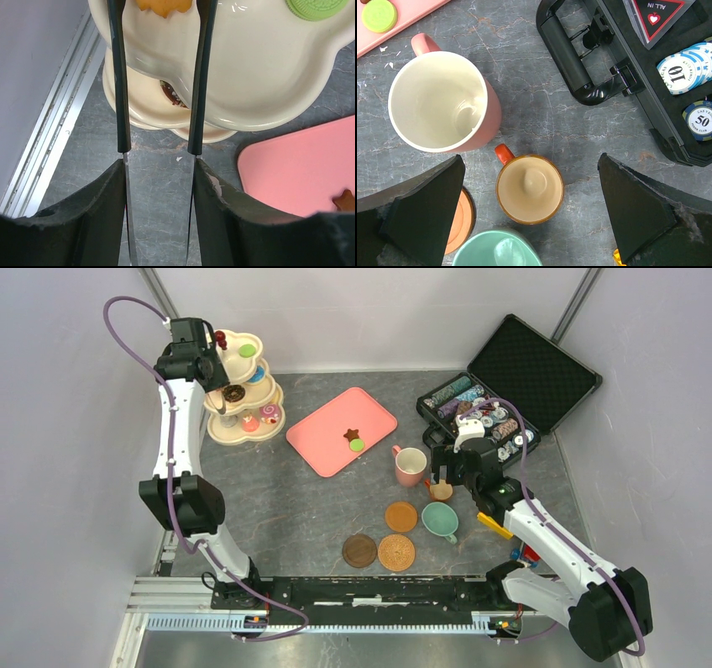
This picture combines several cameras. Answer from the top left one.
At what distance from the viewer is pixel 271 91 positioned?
0.180 meters

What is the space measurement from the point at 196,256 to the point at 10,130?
1.234 ft

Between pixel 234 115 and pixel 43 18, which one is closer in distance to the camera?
pixel 234 115

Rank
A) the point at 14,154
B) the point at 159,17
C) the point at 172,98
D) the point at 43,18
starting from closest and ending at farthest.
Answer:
the point at 159,17, the point at 172,98, the point at 43,18, the point at 14,154

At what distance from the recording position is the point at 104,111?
16.06 inches

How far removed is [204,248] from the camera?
4.03 inches

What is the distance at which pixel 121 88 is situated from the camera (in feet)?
0.425

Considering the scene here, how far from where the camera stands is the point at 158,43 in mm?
169

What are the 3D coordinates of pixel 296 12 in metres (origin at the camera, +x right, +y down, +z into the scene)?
(0.084, -0.085, 0.178)

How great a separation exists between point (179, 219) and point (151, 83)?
0.845ft

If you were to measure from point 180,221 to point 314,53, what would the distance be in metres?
0.335

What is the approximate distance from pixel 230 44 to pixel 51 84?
37.8cm

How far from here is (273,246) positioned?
0.156ft

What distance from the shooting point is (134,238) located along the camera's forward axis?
421 mm

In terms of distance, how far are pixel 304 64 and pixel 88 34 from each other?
1.205 feet

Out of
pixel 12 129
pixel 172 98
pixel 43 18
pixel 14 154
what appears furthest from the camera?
pixel 14 154

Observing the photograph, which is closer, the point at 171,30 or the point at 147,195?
the point at 171,30

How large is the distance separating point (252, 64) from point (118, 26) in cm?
10.0

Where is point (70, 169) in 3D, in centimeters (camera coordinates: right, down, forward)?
(-18.3, 6.3, 40.9)

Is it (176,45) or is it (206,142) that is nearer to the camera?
(176,45)

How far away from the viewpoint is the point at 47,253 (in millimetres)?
50

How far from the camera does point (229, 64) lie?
0.179 m

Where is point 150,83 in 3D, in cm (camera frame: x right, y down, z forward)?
(-3.0, -5.4, 26.9)
